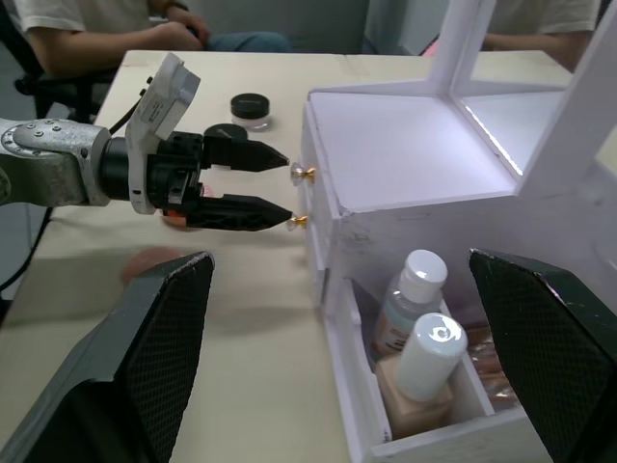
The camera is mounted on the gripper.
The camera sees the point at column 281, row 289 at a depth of 31 cm.
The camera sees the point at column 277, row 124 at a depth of 51 cm.
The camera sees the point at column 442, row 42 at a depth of 33 cm.
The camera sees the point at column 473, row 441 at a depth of 18 cm.
